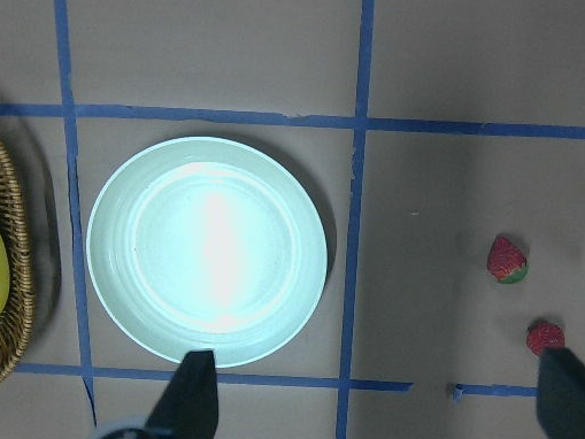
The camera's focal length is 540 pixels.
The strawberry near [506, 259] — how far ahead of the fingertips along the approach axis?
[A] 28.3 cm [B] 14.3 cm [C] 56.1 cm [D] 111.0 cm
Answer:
A
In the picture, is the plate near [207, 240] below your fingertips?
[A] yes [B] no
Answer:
B
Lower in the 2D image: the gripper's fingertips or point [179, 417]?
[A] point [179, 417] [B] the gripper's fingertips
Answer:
A
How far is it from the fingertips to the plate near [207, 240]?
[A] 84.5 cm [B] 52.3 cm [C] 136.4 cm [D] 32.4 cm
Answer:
D
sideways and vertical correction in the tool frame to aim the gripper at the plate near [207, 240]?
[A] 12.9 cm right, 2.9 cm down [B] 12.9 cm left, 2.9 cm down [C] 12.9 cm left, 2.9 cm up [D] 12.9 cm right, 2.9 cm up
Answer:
B
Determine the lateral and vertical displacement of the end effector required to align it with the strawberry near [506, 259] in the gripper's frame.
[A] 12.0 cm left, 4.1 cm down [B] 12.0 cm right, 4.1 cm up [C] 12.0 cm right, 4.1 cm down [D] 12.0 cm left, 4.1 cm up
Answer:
C
